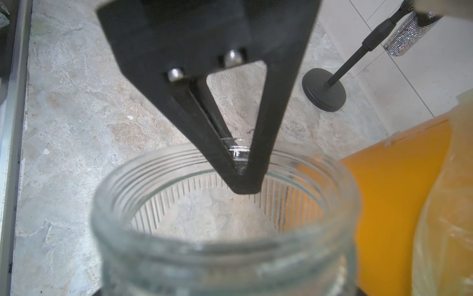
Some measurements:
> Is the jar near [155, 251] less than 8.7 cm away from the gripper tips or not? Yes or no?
yes
